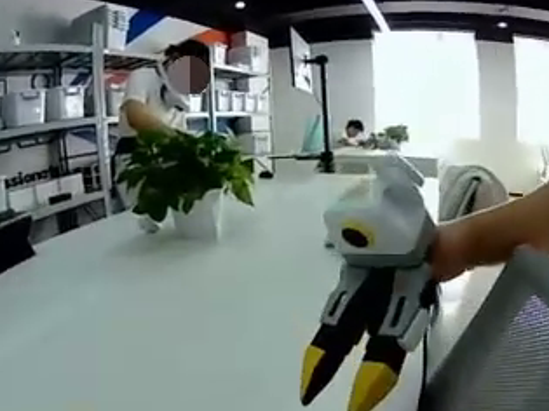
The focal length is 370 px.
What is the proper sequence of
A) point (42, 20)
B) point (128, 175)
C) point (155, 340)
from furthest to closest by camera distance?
1. point (42, 20)
2. point (128, 175)
3. point (155, 340)

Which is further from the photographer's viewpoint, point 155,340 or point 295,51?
point 295,51

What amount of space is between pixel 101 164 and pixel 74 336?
231.4 centimetres

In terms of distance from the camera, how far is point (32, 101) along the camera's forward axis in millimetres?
1918

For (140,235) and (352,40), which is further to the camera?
(352,40)

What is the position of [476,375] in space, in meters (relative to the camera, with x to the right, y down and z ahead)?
(0.180, 0.146, 0.265)

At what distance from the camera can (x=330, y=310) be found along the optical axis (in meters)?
0.306

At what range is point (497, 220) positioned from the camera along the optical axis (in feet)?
1.043

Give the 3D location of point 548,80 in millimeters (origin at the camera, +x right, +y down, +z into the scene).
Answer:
(4224, -2172, 4408)

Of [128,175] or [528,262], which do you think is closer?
[528,262]

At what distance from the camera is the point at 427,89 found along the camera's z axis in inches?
206.36

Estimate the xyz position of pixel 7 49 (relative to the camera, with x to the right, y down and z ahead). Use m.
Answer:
(-1.685, -1.067, 1.738)

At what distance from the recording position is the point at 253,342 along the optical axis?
471 millimetres

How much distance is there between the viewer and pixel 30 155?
2.486 m

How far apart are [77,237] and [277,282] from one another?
0.793 meters

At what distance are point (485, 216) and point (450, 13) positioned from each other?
231.32 inches

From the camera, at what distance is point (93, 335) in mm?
498

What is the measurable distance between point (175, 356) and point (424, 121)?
18.551 feet

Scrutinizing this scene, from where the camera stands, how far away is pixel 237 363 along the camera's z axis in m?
0.423

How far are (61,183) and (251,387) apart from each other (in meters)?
2.620

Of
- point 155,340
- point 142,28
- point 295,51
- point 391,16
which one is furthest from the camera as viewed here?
point 391,16

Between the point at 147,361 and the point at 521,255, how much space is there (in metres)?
0.454

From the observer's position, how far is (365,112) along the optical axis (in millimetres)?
5637
